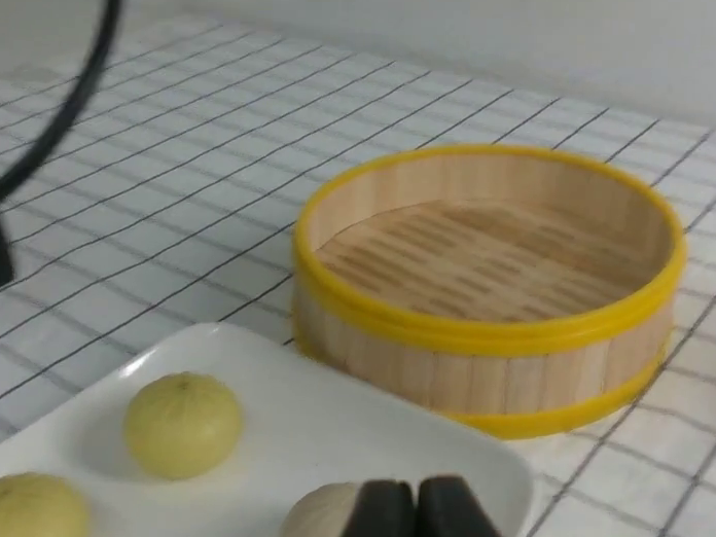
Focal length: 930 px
* **the spot at (x=520, y=443) distance from viewpoint:** 49.1 cm
* **camera depth of the spot at (x=686, y=175):** 77.4 cm
* **Euclidean distance the spot at (x=686, y=175) to the spot at (x=520, y=443):** 37.9 cm
* **depth reading for the spot at (x=478, y=213):** 66.6 cm
* **straight-line distance the spot at (x=245, y=24) to the spot at (x=389, y=287):** 77.6 cm
* **less depth (the spot at (x=352, y=107) vs the spot at (x=389, y=287)):** the spot at (x=389, y=287)
